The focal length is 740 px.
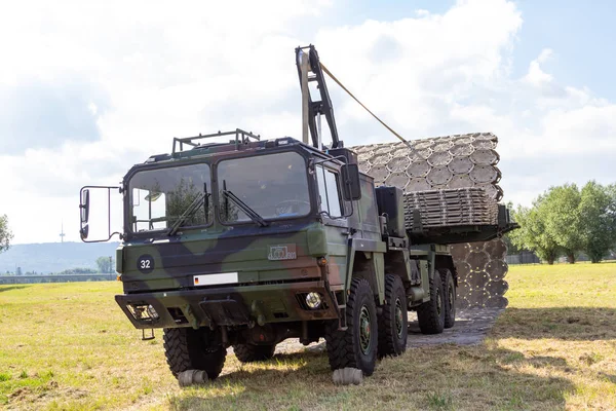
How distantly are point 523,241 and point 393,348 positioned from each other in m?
73.7

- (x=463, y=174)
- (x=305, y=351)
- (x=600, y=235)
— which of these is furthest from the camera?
(x=600, y=235)

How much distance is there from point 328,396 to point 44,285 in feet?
168

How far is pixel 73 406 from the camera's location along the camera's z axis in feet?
24.8

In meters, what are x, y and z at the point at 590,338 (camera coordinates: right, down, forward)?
(4.27, 2.01, 11.09)

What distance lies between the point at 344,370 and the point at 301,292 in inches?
43.7

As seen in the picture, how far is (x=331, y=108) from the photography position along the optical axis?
13898 millimetres

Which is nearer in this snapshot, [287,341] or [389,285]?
[389,285]

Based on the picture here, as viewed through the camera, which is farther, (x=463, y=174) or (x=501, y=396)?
(x=463, y=174)

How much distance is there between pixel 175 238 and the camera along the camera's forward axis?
7758 millimetres

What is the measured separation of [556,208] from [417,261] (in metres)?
68.2

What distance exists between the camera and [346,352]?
25.8 feet

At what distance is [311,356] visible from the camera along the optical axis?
408 inches

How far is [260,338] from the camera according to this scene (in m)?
8.31

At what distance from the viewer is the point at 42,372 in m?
9.98

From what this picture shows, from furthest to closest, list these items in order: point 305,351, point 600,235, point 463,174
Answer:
point 600,235 > point 463,174 > point 305,351

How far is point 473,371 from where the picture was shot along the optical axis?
8250 mm

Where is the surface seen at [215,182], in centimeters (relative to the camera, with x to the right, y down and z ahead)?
(-98, -24, 776)

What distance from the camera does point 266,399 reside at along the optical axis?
726 cm

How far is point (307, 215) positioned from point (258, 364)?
3.42m

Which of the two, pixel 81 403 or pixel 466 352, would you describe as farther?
pixel 466 352

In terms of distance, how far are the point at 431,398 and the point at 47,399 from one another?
4.31 m

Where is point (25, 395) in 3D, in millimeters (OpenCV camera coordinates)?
(-3236, 2167, 8414)
